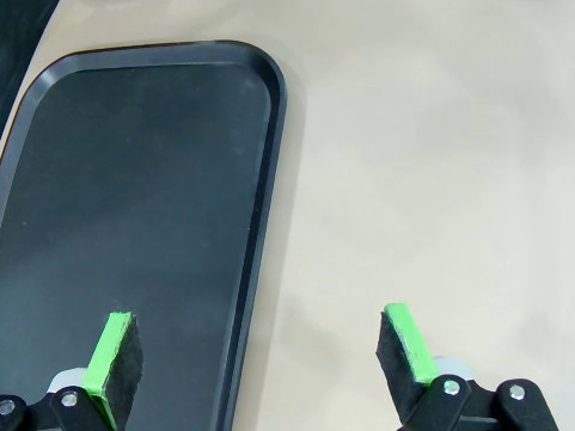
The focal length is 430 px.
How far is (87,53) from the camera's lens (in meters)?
0.356

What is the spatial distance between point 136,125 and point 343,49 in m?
0.178

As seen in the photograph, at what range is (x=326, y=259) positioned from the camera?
283mm

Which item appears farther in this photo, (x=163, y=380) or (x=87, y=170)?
(x=87, y=170)

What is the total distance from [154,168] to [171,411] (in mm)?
180

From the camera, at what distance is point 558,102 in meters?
0.277

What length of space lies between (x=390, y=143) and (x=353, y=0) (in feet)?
0.448

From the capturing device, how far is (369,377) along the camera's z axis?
0.258 meters

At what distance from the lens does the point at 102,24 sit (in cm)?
38.1

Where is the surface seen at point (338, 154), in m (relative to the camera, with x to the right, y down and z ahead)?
(0.036, -0.042, 0.299)

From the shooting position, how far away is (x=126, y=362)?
11.9 centimetres

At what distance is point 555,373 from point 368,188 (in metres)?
0.182

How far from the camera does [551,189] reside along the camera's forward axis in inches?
10.39

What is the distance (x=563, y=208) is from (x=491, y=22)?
16.1 centimetres

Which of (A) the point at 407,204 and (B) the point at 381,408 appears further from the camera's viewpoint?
(A) the point at 407,204

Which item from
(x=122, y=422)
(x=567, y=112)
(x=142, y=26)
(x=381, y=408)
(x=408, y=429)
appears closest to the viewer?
(x=408, y=429)

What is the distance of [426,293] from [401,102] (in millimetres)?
137

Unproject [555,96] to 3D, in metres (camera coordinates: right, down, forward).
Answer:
(0.207, -0.089, 0.279)

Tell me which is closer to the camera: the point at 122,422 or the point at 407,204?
the point at 122,422

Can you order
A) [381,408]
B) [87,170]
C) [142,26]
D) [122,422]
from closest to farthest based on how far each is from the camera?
[122,422] → [381,408] → [87,170] → [142,26]

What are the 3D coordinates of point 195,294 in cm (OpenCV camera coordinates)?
(-6.3, 5.4, 28.9)

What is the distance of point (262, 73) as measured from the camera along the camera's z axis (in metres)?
0.320

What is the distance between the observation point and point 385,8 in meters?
0.323
